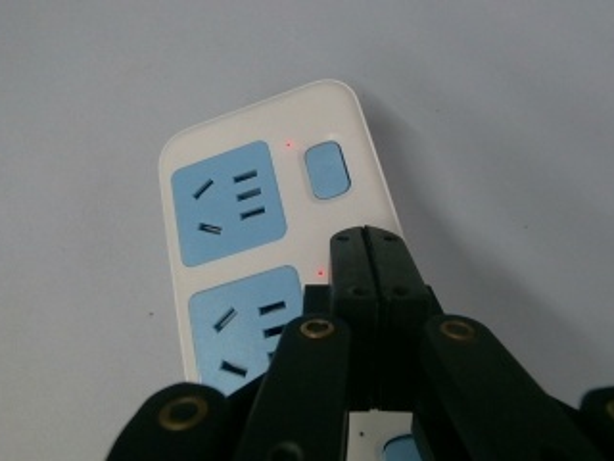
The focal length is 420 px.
> From the camera, how far is the spot at pixel (555, 60), in centimeters?
Depth: 14.4 cm.
> Is the spot at pixel (71, 396) or is the spot at pixel (286, 367) the farther one from the camera?
The spot at pixel (71, 396) lies farther out.
> Which sits closer to the camera, the spot at pixel (357, 283) or the spot at pixel (210, 308), in this frame?
The spot at pixel (357, 283).
> How far is the spot at pixel (501, 173) from where the picture was taken, in centimeters?
It's 13.9 cm away.
> What's the 3D distance the spot at pixel (137, 41) to the spot at pixel (71, 396), in centimeters?
The distance is about 15.8 cm.
